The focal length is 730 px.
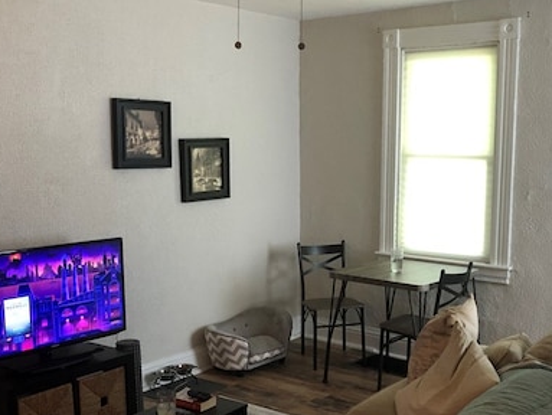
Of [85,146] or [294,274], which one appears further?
[294,274]

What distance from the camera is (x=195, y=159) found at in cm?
488

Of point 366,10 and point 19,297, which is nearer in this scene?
point 19,297

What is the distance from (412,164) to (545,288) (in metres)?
1.27

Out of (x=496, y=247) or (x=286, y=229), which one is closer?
(x=496, y=247)

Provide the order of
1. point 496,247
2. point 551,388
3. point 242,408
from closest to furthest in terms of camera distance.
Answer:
point 551,388
point 242,408
point 496,247

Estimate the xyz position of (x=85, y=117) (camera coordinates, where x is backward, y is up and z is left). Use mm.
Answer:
(-4222, 510, 1083)

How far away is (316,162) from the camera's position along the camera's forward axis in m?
5.66

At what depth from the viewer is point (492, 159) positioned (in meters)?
4.76

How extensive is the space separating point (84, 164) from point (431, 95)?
93.3 inches

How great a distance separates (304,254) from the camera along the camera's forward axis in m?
5.31

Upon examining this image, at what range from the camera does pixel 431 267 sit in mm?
4903

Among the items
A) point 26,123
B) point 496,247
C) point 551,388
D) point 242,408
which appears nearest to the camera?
point 551,388

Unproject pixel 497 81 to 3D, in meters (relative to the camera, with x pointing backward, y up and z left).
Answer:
(-4.65, 0.80, -1.42)

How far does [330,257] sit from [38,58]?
2.61 metres

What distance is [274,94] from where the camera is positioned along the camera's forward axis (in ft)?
18.0

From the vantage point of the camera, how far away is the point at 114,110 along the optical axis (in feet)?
14.2

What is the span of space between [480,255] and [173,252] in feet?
6.76

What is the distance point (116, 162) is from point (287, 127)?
1.66 m

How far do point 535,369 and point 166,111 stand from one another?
9.49ft

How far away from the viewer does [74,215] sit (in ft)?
13.8

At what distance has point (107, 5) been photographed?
4.28 meters

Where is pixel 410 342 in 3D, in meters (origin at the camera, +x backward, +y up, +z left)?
(-4.65, -0.88, -0.87)
